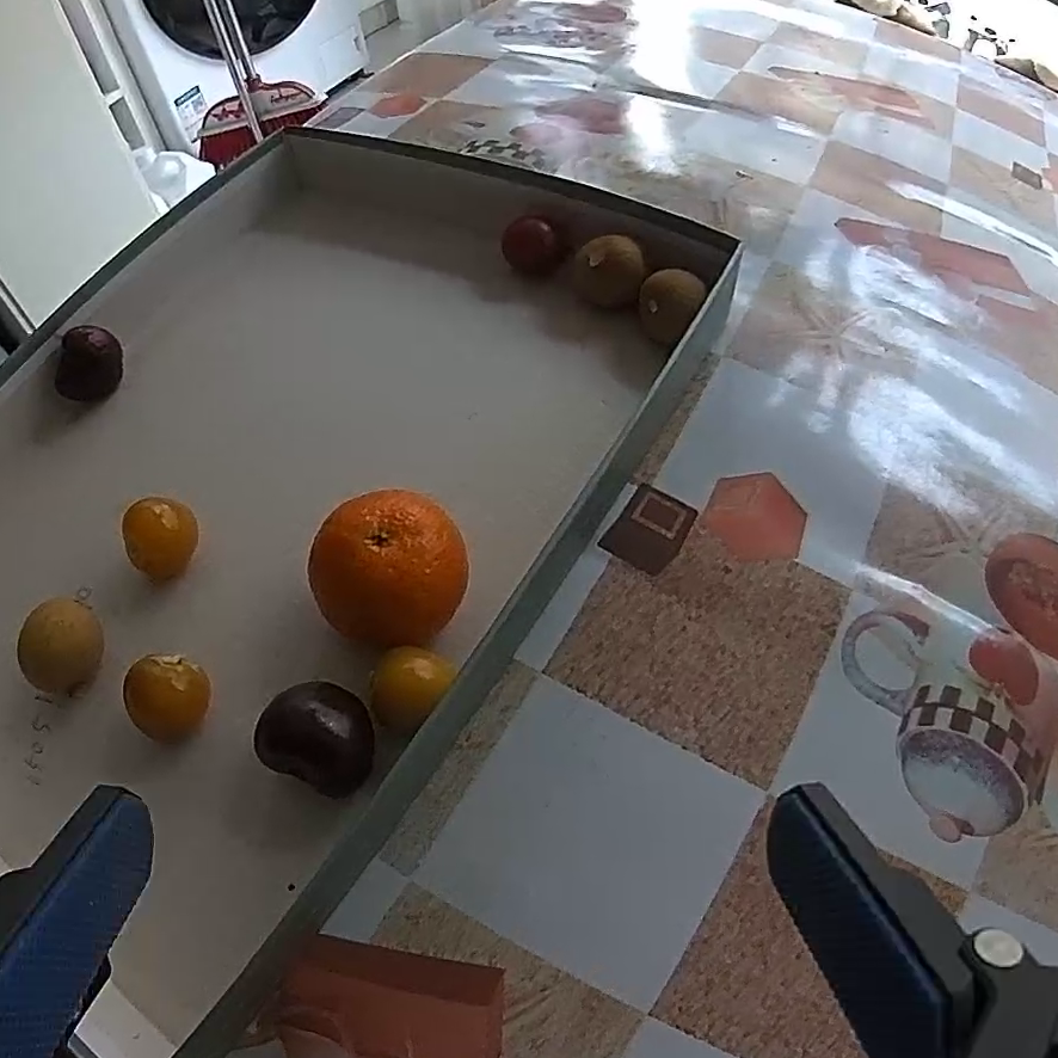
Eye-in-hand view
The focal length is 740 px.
Which side edge of the image, right or left, would the tan round fruit located at (60, 638) reach first if pushed sideways along the shortest route out?
A. right
B. left
-> B.
With left and right reversed by mistake, which of the tan round fruit located at (60, 638) or the big orange located at (386, 558) would be picked as 'the one on the right'?
A. the big orange
B. the tan round fruit
-> B.
To set a cup down as far from the white tray located at (326, 331) as possible, which side of the image should it go on, right or left?
A. right
B. left
-> A.
Suppose the image is cut in two down the middle and only the left piece is saved. Is the part of the white tray located at (326, 331) in the saved piece?
A. yes
B. no
-> A.
